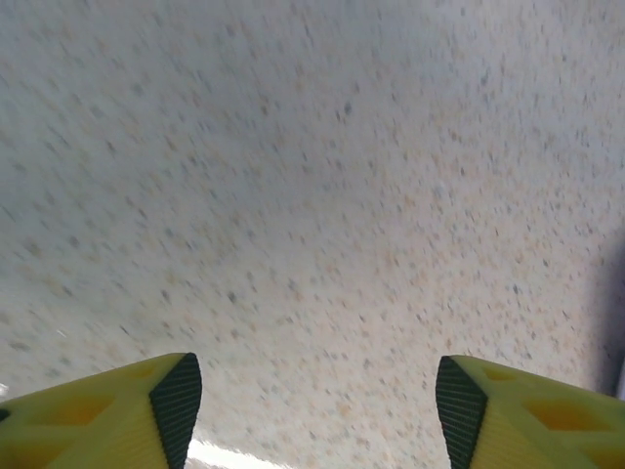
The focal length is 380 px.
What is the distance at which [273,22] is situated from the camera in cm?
17.8

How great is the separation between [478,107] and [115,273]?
20.0 centimetres

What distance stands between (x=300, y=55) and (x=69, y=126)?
10.5 centimetres

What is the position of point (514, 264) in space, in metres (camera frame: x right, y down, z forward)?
(0.114, 0.017, 0.213)

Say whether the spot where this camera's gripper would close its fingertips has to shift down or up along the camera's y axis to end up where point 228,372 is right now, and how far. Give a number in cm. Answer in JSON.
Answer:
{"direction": "down", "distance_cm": 2.7}

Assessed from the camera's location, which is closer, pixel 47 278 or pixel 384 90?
pixel 47 278

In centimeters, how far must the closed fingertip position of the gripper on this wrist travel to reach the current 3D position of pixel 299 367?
8.8

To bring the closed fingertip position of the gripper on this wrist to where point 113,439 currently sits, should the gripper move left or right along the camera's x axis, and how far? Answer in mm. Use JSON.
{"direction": "left", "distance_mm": 31}

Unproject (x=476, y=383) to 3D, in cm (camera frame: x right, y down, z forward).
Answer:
(3.1, 2.9, 7.2)

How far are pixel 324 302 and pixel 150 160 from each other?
0.327 feet

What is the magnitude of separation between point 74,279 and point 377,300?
13.3 centimetres

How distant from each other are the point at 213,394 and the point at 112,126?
121 mm

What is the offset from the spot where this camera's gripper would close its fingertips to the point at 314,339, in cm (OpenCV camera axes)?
(0.0, 1.5, 8.5)

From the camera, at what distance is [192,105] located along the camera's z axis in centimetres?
16.6

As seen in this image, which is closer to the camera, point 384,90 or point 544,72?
point 384,90

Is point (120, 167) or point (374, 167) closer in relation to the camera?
point (120, 167)

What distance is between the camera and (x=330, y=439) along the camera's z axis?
0.179 meters

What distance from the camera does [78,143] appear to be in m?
0.153

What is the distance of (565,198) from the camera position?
0.740 feet

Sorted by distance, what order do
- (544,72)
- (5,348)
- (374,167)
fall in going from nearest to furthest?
(5,348) < (374,167) < (544,72)

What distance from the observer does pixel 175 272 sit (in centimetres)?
16.2

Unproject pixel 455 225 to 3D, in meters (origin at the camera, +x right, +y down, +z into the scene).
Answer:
(0.076, -0.005, 0.203)

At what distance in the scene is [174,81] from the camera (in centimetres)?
16.4

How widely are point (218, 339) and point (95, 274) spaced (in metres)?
0.057

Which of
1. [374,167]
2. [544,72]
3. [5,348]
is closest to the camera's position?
[5,348]

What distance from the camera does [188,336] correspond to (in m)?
0.163

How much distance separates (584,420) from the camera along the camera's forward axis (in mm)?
64
